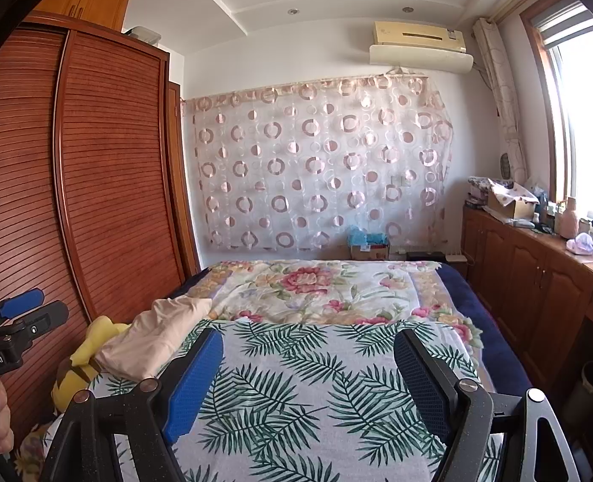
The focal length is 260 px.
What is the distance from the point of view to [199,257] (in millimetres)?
2419

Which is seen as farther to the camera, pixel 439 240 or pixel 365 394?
pixel 439 240

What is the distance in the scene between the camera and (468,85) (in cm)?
154.6

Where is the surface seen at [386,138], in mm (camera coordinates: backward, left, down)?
(-1827, -674, -801)

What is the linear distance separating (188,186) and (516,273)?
8.511 feet

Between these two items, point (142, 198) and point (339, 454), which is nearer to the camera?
point (339, 454)

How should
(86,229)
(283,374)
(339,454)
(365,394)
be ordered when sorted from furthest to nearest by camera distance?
(86,229) → (283,374) → (365,394) → (339,454)

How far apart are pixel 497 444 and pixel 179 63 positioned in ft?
9.605

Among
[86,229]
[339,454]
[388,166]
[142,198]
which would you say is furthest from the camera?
[388,166]

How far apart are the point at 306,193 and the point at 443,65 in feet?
5.205

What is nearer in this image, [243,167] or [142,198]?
[142,198]

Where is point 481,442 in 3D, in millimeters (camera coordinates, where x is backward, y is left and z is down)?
(-40, -48, 51)

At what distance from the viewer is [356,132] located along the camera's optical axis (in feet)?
6.121

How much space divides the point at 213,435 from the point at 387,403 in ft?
0.762

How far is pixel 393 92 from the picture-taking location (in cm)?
170.8

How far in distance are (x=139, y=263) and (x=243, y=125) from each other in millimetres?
1442

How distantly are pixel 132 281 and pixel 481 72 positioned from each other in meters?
2.837

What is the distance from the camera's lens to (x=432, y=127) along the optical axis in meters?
1.718

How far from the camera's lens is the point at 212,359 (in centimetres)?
10.2

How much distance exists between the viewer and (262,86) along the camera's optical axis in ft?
6.219

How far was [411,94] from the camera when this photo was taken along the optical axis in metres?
1.680

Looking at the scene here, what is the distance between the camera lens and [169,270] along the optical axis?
1279 mm

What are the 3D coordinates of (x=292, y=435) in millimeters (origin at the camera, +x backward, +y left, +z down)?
(-253, 7, 233)
